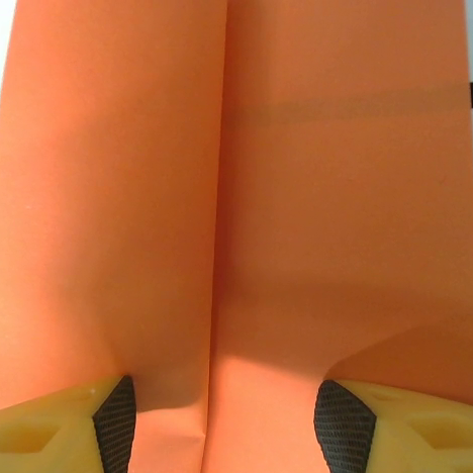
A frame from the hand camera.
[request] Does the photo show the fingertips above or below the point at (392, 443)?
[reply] above
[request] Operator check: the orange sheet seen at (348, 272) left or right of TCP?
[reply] right
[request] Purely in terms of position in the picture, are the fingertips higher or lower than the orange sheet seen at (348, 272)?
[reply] lower
